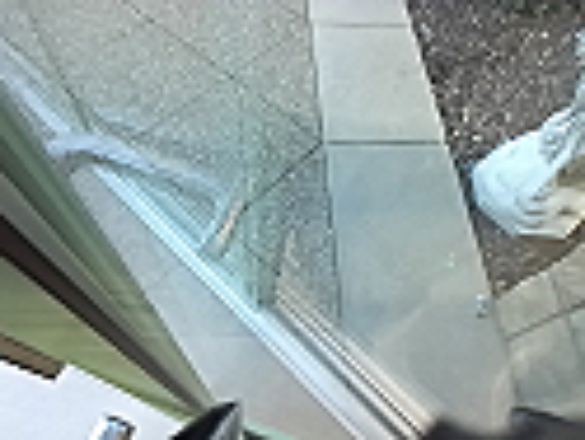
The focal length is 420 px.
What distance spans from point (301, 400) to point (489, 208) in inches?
31.16

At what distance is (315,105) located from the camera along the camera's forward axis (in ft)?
4.991

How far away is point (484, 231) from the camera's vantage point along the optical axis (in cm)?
128.7

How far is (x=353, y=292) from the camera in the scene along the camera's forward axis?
123.9cm

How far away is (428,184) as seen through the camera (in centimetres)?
139.5

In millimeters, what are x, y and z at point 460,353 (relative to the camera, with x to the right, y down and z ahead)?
(472, 375, 1156)

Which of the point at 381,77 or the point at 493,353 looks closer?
the point at 493,353

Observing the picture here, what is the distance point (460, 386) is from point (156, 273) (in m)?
0.947

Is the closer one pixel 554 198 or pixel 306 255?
pixel 554 198

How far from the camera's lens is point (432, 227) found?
1320mm

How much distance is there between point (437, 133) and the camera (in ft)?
4.861

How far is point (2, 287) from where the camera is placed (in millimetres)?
232

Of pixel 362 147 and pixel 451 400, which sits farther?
pixel 362 147

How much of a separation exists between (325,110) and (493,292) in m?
0.833

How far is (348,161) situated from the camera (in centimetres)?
144.0

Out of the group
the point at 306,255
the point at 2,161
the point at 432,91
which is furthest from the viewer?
the point at 432,91

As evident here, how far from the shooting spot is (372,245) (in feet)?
4.279

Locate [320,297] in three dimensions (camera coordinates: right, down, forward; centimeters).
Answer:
(8.4, 22.8, 124.7)

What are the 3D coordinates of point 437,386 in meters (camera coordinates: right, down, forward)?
(0.397, 0.456, 1.133)

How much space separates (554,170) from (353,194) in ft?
1.938

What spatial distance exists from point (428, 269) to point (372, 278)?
0.578ft

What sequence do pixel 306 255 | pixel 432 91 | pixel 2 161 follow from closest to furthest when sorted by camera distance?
pixel 2 161 < pixel 306 255 < pixel 432 91

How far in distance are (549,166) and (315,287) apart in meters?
0.705
